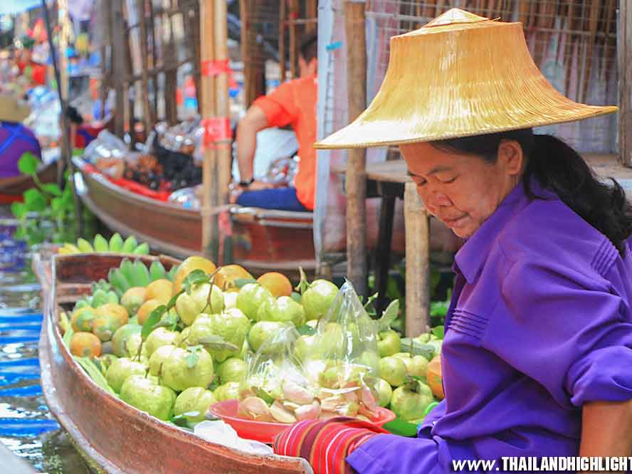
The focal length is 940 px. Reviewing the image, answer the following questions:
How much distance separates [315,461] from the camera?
1.95 meters

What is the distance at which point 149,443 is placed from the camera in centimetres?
255

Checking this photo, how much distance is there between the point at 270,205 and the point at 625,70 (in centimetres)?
276

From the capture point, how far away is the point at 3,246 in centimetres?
879

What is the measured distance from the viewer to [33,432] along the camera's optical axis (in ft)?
12.9

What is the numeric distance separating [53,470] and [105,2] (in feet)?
26.1

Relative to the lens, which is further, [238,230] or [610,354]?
[238,230]

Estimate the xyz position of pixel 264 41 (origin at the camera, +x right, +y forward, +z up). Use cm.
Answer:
(-48, 873, 181)

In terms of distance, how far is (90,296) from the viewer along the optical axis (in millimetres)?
4376

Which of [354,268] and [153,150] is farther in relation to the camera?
[153,150]

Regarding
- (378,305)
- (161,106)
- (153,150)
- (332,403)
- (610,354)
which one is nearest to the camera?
(610,354)

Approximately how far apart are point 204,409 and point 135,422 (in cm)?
25

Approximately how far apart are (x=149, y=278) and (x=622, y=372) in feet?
10.3

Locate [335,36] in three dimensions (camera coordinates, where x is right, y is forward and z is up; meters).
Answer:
(0.09, 4.56, 0.97)

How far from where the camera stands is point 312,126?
5.62 metres

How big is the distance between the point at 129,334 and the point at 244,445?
1.37 meters

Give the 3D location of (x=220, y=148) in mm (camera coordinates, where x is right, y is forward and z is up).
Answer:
(-515, 5124, 481)

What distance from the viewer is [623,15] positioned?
3.54 metres

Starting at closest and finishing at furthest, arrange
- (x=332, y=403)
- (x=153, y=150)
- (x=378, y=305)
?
1. (x=332, y=403)
2. (x=378, y=305)
3. (x=153, y=150)

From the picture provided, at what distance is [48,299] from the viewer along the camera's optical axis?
4.34 metres

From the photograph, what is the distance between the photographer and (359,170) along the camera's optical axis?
424 cm

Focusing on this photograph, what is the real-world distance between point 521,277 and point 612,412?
10.4 inches

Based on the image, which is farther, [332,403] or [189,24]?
[189,24]
